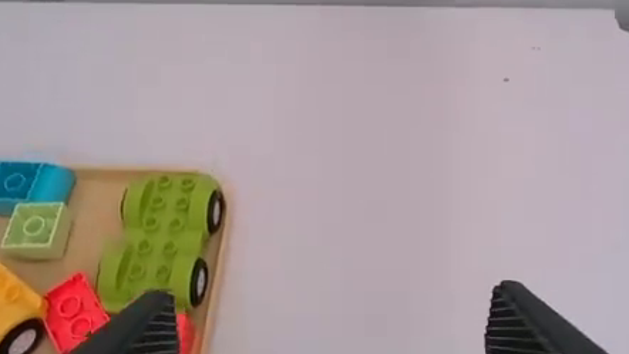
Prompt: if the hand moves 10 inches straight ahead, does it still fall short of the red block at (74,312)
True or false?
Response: false

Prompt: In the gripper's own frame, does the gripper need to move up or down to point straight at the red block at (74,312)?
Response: down

